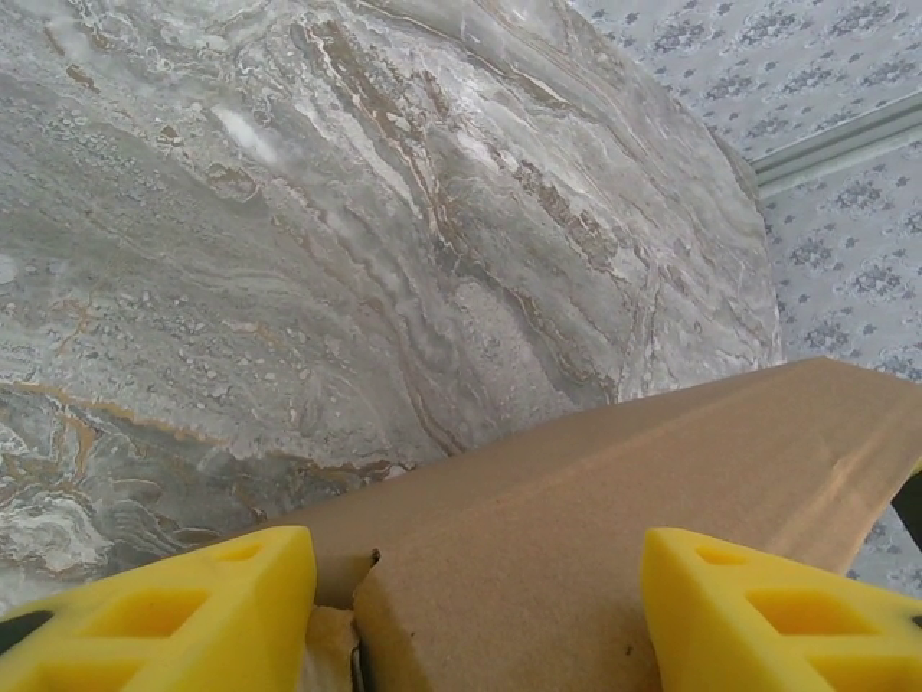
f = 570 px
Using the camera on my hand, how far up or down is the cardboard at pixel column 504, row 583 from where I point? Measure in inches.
Down: 0.2 inches
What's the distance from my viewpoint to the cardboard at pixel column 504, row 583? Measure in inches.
3.7 inches
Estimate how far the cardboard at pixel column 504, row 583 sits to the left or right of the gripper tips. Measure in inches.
Right: 0.2 inches
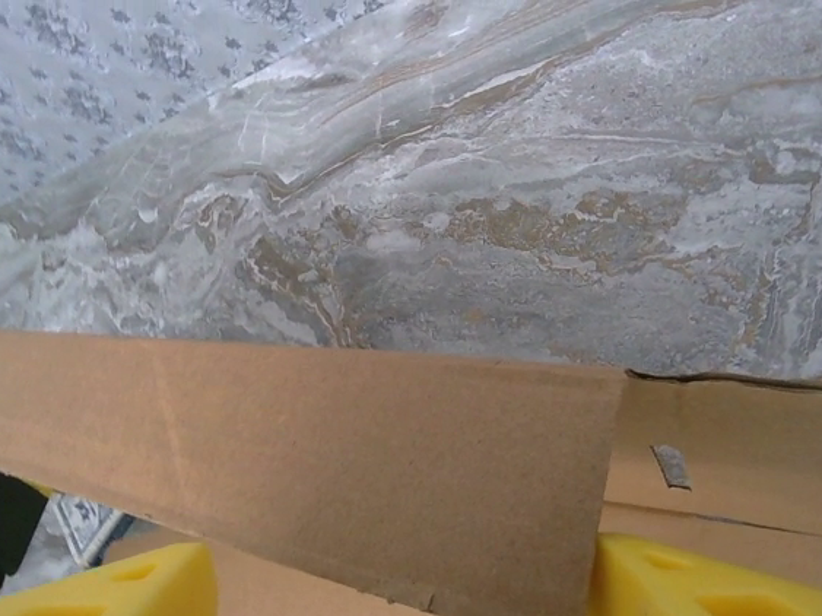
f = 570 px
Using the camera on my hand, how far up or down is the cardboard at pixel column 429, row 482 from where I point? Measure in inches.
Up: 0.5 inches
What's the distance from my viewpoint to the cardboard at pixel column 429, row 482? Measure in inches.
3.7 inches
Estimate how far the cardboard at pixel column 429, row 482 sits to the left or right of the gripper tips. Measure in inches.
Right: 0.2 inches
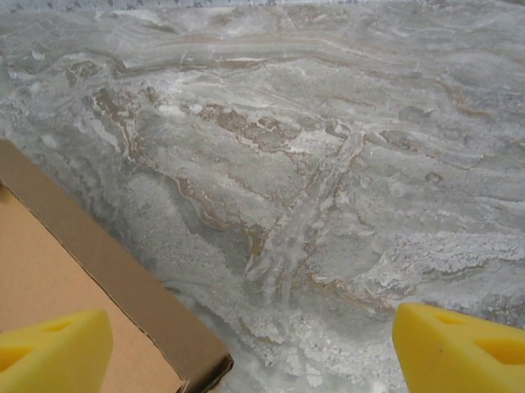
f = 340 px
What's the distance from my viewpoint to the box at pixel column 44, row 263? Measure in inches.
10.2 inches
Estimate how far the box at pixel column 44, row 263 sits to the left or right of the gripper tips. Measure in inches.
Left: 6.2 inches
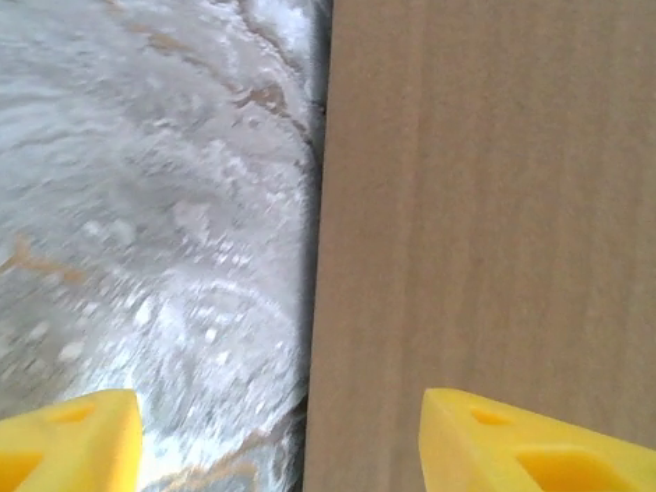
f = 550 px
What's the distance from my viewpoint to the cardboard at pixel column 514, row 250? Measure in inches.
4.3 inches
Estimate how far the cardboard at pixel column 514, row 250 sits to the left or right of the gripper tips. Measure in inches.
Right: 1.9 inches
